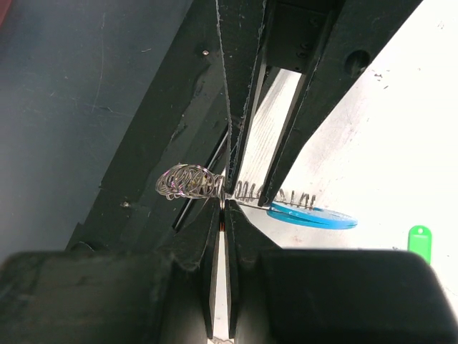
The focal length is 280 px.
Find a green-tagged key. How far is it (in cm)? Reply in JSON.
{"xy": [420, 238], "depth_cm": 31.0}
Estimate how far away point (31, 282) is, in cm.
3.1
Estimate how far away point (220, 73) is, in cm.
38.2
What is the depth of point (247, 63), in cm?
11.1
